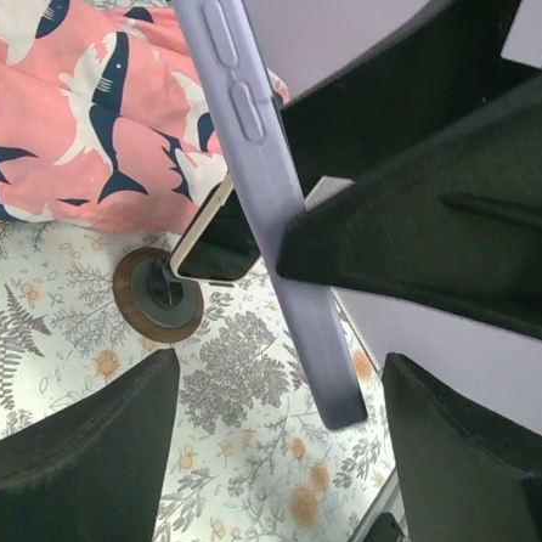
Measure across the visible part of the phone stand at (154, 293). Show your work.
Physical size ≈ 9.1 cm
Edges: (123, 260), (191, 333)
Apparent size = √((191 − 123)² + (333 − 260)²) = 100 px
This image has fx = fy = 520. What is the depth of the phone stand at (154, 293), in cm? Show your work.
Depth = focal length × physical size / apparent size = 520 × 9.1 / 100 = 47.3 cm
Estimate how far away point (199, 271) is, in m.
0.433
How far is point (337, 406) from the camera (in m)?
0.131
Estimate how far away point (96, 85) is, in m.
0.447
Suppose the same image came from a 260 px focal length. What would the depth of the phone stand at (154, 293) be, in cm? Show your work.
Depth = focal length × physical size / apparent size = 260 × 9.1 / 100 = 23.7 cm
